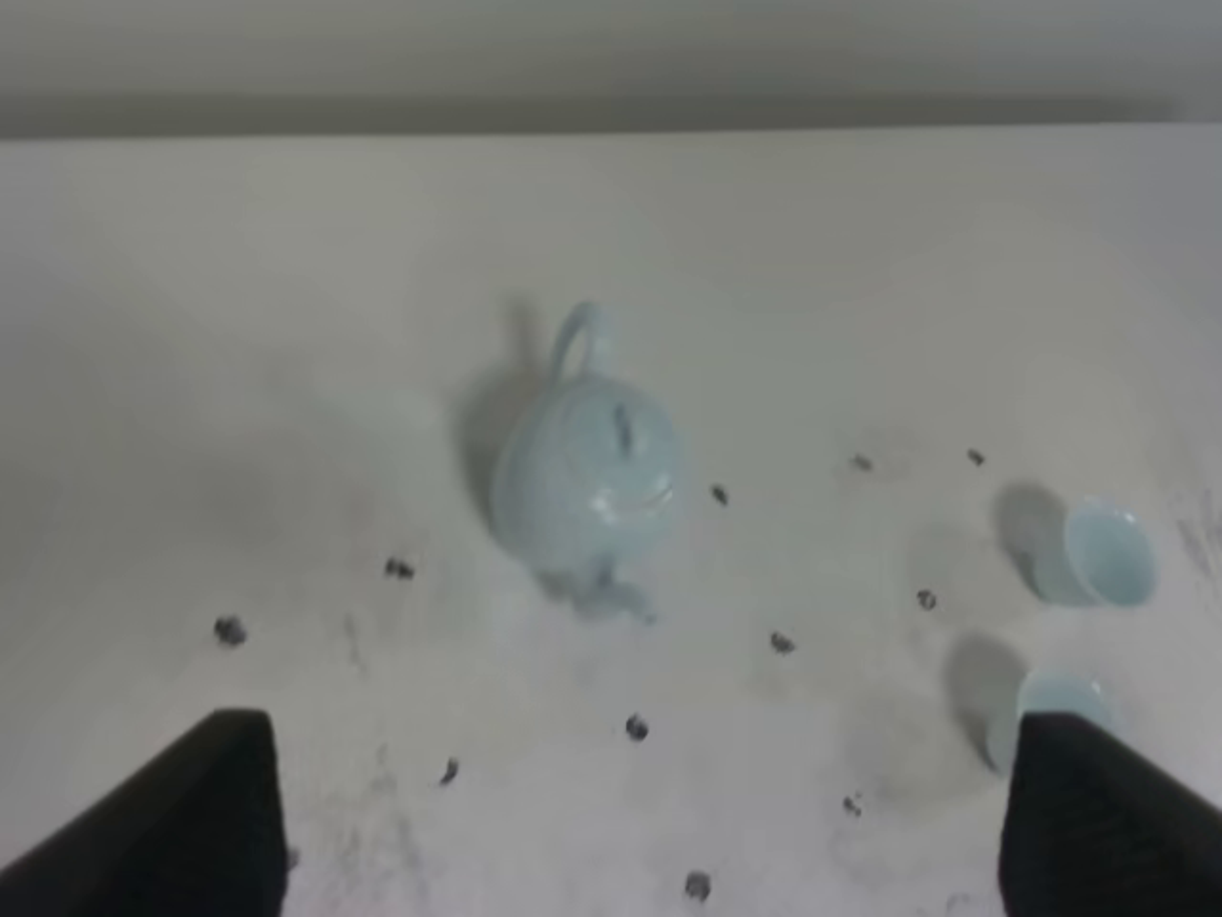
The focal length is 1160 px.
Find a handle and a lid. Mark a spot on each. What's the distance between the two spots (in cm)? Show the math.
Handle: pixel (587, 319), depth ≈ 44.9 cm
Lid: pixel (617, 438), depth ≈ 41.2 cm
Gap in the image plane ≈ 4.8 cm
Depth gap = 44.9 − 41.2 = 3.7 cm
Distance = √(gap in the image plane² + depth gap²) = √(4.8² + 3.7²) = 6.1 cm
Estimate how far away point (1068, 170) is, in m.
0.735
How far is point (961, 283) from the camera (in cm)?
64.7
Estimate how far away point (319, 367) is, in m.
0.464
